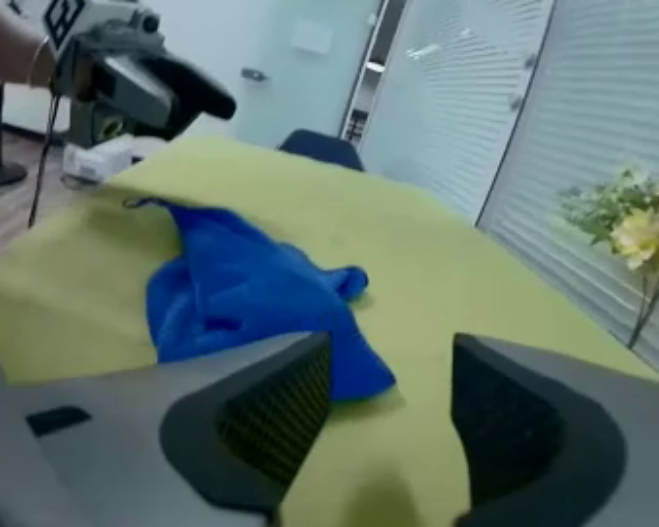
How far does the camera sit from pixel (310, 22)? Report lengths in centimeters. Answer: That's 181.2 cm.
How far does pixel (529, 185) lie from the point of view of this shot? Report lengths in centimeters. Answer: 44.1 cm or so.
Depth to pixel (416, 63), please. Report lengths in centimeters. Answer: 97.1 cm.
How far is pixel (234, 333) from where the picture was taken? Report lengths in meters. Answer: 0.159 m or so.
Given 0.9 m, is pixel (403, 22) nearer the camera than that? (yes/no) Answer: no
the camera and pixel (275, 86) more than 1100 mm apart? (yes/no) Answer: yes
